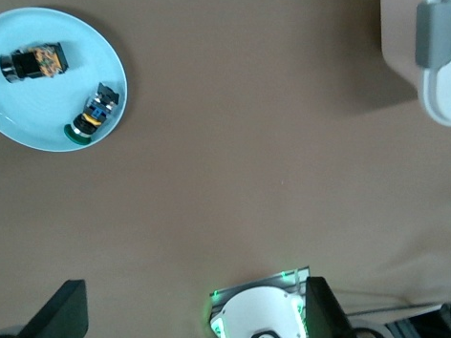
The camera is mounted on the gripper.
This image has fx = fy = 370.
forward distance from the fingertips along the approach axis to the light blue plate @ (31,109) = 32.3 centimeters
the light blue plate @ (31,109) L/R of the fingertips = left
